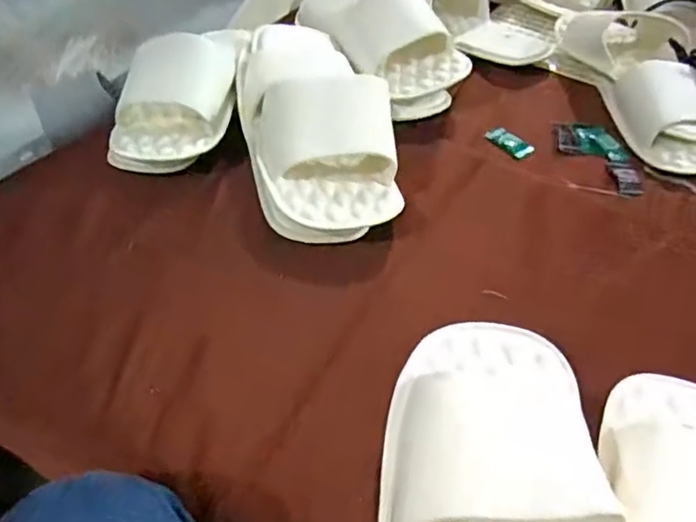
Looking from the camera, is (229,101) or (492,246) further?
(229,101)

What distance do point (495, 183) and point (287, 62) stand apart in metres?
0.226

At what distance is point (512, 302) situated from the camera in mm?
436

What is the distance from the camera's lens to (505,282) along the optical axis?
447 mm

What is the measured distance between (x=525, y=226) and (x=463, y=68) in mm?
185

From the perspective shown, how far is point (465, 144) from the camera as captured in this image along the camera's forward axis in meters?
0.558

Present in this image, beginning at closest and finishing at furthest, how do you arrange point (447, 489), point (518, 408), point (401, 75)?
point (447, 489) < point (518, 408) < point (401, 75)

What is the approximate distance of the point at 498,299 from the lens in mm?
438

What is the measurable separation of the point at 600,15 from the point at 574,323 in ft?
1.292

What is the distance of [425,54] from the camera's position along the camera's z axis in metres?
0.599

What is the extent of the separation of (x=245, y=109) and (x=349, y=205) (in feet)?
0.475

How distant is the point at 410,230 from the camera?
0.482 m

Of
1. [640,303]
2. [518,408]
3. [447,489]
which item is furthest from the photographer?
[640,303]

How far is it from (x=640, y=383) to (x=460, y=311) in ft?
0.409

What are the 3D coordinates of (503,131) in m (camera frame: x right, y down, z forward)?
(0.148, -0.124, 0.566)

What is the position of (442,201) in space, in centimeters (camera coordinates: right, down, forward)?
(8.0, -5.0, 50.6)

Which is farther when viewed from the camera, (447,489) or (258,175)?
(258,175)

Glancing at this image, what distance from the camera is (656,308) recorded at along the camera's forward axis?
43.3 cm

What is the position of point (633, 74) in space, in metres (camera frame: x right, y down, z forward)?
(0.272, -0.178, 0.566)

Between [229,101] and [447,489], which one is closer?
[447,489]

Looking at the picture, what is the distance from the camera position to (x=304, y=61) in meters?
0.573

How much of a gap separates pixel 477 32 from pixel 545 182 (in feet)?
0.835

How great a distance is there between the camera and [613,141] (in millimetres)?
555
